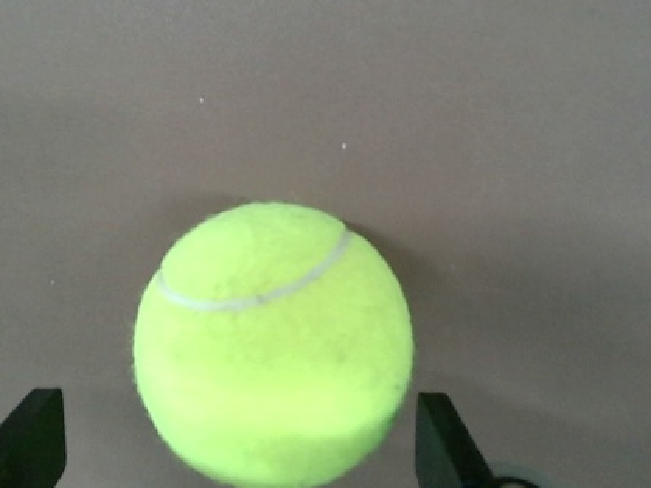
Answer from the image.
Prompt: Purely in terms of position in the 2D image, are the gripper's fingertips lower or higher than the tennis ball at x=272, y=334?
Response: In the 2D image, the gripper's fingertips appear lower than the tennis ball at x=272, y=334.

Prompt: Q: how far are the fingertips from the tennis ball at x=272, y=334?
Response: Looks like 0.034 m.

